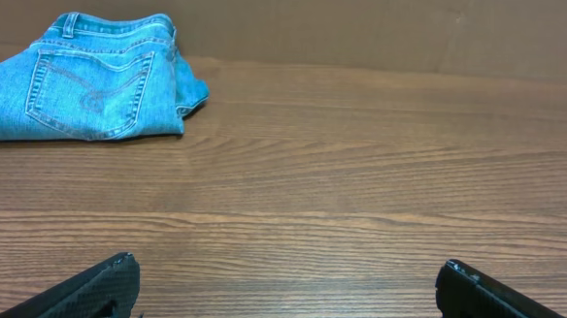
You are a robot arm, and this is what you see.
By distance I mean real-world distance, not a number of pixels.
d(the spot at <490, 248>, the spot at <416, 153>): 0.147 meters
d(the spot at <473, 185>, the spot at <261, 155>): 0.255 meters
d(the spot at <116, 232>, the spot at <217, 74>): 0.333 meters
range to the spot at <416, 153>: 0.409 meters
